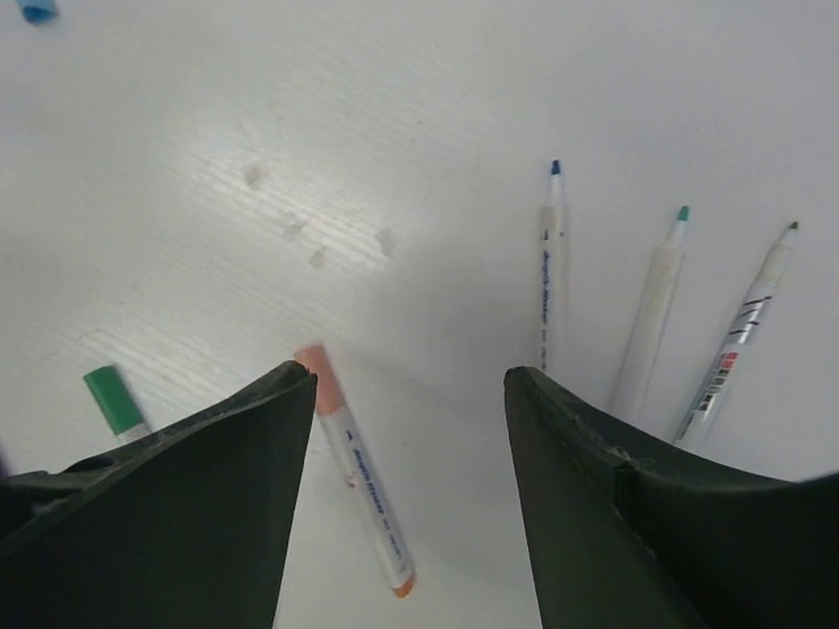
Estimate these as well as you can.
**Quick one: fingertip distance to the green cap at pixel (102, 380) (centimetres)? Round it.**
16

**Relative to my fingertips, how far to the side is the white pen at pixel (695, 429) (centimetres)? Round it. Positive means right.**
13

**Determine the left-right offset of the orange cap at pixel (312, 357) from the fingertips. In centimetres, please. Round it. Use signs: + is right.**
-4

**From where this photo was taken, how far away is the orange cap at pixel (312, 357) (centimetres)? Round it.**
23

